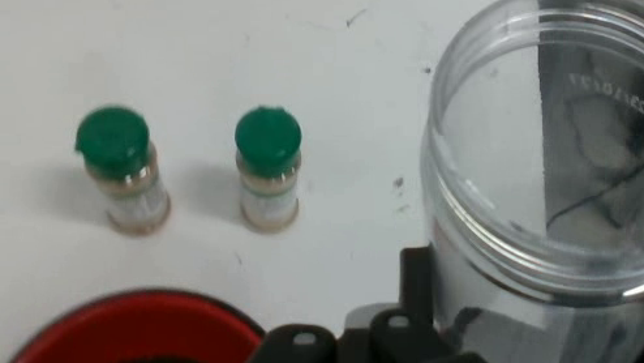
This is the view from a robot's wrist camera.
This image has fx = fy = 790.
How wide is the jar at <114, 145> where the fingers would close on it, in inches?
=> 1.4 in.
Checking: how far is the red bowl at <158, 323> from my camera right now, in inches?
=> 17.2 in.
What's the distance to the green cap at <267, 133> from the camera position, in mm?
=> 434 mm.
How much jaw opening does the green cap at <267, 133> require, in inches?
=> 1.3 in.
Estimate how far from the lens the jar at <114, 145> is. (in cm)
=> 41.7 cm.
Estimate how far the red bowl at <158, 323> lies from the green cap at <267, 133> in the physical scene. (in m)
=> 0.121 m.
